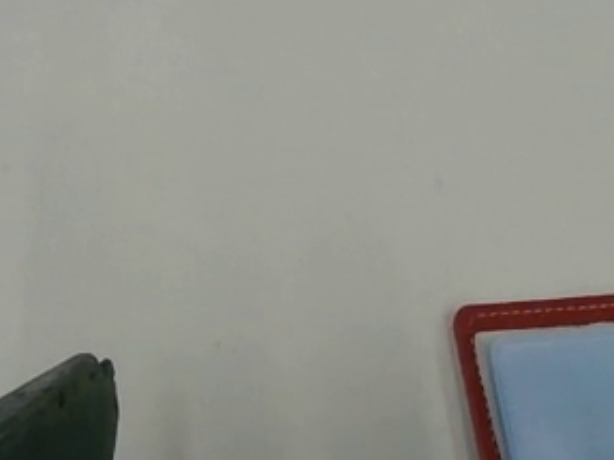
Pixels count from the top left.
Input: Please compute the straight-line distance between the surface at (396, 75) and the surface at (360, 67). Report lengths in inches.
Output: 0.5 inches.
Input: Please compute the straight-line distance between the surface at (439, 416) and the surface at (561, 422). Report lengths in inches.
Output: 1.1 inches.
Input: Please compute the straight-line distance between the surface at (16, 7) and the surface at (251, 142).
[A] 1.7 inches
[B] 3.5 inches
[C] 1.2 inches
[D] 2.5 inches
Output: B
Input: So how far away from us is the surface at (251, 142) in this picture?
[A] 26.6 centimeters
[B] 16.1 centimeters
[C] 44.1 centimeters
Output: A
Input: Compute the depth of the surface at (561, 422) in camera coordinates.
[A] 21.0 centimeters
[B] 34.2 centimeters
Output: A
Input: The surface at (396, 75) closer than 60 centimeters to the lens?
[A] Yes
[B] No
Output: A
